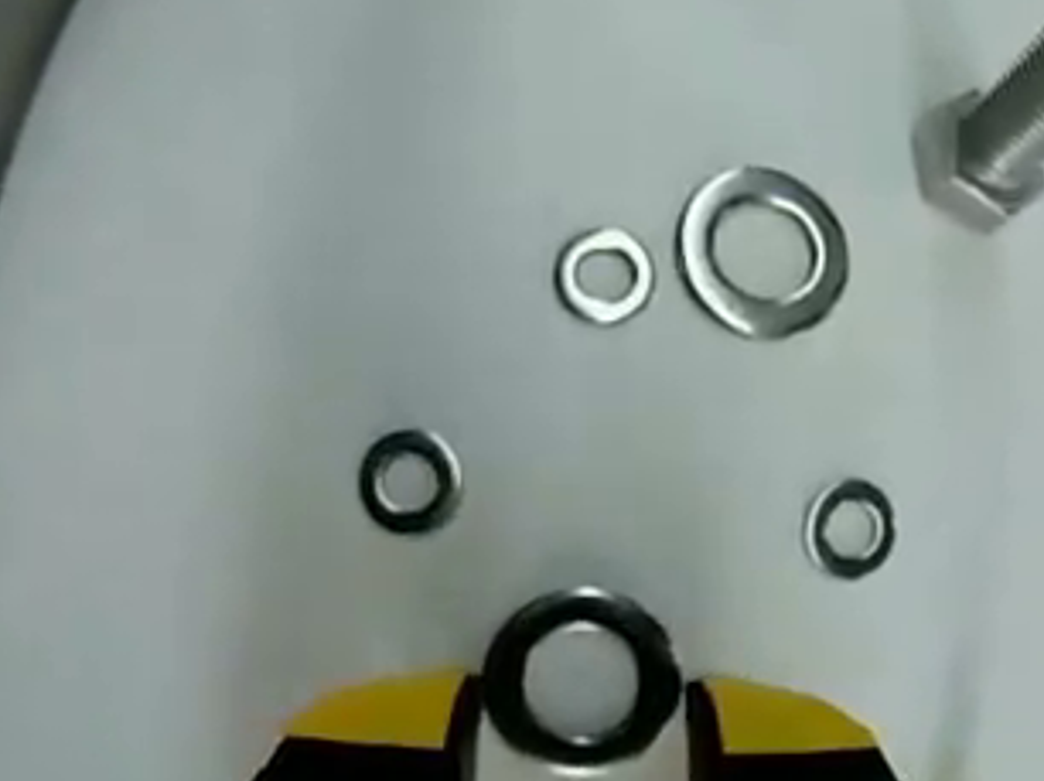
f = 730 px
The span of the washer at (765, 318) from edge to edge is 4 cm.
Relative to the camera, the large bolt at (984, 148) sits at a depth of 13 cm.
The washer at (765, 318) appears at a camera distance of 14 cm.
